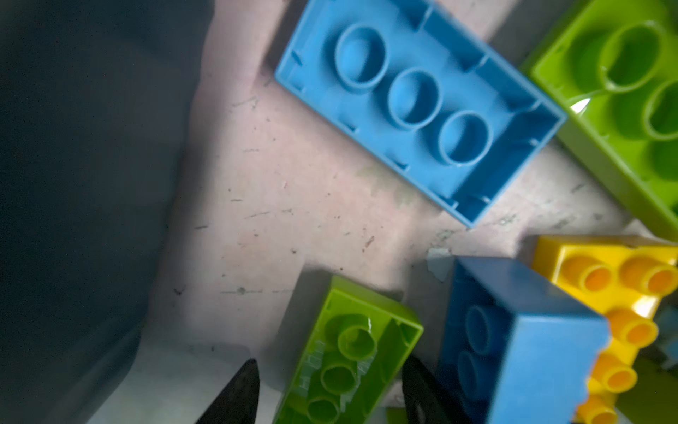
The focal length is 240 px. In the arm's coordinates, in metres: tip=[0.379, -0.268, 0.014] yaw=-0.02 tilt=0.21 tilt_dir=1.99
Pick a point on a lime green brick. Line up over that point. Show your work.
Lime green brick: pixel (349, 349)
Where the gripper would land: (328, 368)
Offset right in the image ≈ 0.008 m
Offset up in the image ≈ 0.013 m
Image right, in the arm's axes = (cos(yaw), sin(yaw)) = (cos(-0.02), sin(-0.02)) = (1.000, -0.020)
Image up, in the arm's axes = (-sin(yaw), cos(yaw)) = (0.020, 1.000)
Move = offset right * image right + offset up * image up = 0.008 * (1.000, -0.020) + 0.013 * (0.020, 1.000) = (0.008, 0.013) m
New position = tip + move = (0.379, -0.268) + (0.008, 0.013) = (0.387, -0.255) m
Distance to move = sqrt(0.008^2 + 0.013^2) = 0.015 m
Lined up before moving (within 0.02 m)? 0.015 < 0.02, so yes
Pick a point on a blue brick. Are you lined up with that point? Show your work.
Blue brick: pixel (513, 341)
Where the gripper would land: (328, 368)
Offset right in the image ≈ 0.045 m
Offset up in the image ≈ 0.037 m
Image right, in the arm's axes = (cos(yaw), sin(yaw)) = (cos(-0.02), sin(-0.02)) = (1.000, -0.020)
Image up, in the arm's axes = (-sin(yaw), cos(yaw)) = (0.020, 1.000)
Move = offset right * image right + offset up * image up = 0.045 * (1.000, -0.020) + 0.037 * (0.020, 1.000) = (0.046, 0.036) m
New position = tip + move = (0.379, -0.268) + (0.046, 0.036) = (0.425, -0.232) m
Distance to move = sqrt(0.046^2 + 0.036^2) = 0.058 m
Lined up (within 0.02 m)? 0.058 >= 0.02, so no
